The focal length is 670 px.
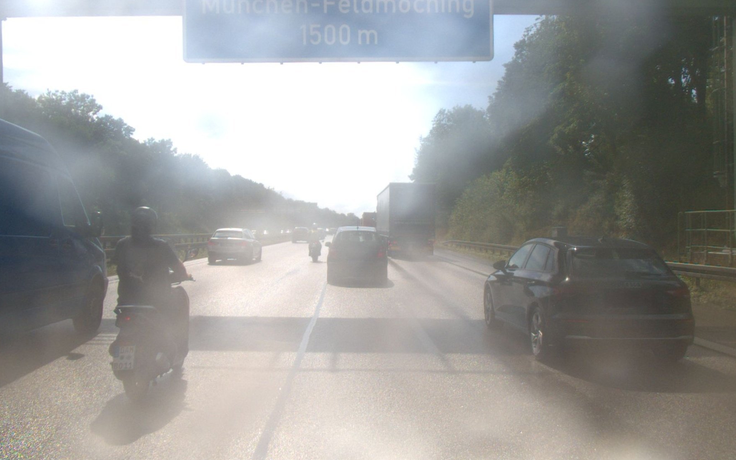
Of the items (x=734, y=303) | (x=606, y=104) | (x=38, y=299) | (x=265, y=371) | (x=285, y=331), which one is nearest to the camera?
(x=265, y=371)

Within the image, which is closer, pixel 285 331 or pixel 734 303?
pixel 285 331

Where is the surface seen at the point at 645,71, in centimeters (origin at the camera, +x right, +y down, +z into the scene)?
(1082, -590, 2615)

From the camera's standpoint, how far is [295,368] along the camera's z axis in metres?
7.49

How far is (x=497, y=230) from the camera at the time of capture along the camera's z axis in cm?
4993

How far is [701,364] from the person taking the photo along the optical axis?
24.9 ft

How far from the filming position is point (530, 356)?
26.9 ft

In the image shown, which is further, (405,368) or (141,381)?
(405,368)

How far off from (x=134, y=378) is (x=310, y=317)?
21.4 feet

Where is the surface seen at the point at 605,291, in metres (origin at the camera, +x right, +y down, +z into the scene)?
(2.55, 0.63, 7.24)

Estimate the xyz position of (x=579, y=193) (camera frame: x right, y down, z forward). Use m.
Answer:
(13.11, -2.18, 41.70)

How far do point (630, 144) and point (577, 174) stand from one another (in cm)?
436

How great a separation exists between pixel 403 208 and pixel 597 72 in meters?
13.2

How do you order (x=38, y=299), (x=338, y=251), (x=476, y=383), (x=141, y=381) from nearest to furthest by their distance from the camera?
(x=141, y=381), (x=476, y=383), (x=38, y=299), (x=338, y=251)

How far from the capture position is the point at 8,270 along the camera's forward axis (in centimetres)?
696

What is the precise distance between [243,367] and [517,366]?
305 cm

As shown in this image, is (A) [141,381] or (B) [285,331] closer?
(A) [141,381]

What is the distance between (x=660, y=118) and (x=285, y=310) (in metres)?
19.9

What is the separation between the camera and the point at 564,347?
23.8 ft

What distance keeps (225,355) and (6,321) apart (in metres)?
2.39

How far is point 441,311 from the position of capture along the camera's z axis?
12443mm

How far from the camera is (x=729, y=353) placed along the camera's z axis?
8.44 metres

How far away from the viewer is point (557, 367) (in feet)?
24.5
